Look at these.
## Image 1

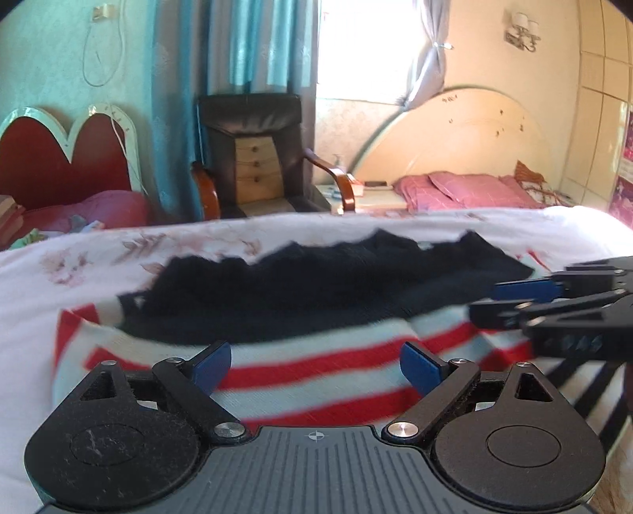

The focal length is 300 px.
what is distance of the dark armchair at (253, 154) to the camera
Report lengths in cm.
116.7 cm

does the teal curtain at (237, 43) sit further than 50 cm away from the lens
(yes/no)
yes

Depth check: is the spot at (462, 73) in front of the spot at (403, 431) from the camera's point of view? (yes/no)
no

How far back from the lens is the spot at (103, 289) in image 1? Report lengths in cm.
23.0 cm

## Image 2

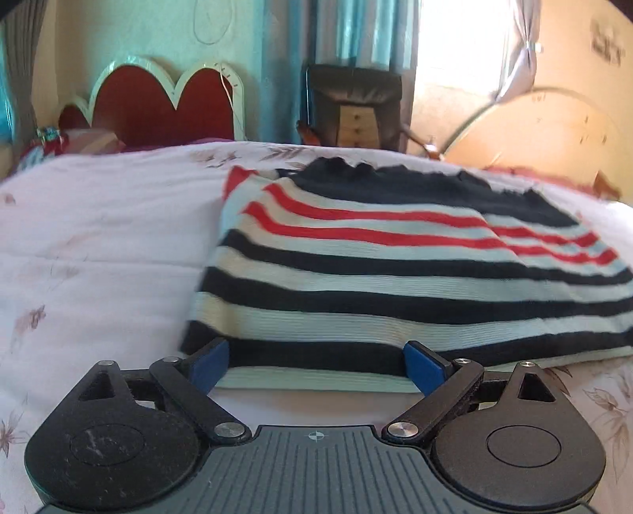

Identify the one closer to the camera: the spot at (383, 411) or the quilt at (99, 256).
the spot at (383, 411)

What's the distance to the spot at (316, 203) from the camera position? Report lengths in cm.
27.5 cm

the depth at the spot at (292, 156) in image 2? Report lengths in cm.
39.1 cm

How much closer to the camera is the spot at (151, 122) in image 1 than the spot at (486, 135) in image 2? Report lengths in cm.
27.9 cm

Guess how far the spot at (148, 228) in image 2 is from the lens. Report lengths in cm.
27.2 cm

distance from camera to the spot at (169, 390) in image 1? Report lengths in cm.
7.7 cm

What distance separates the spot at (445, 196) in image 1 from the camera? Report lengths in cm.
152.6 cm

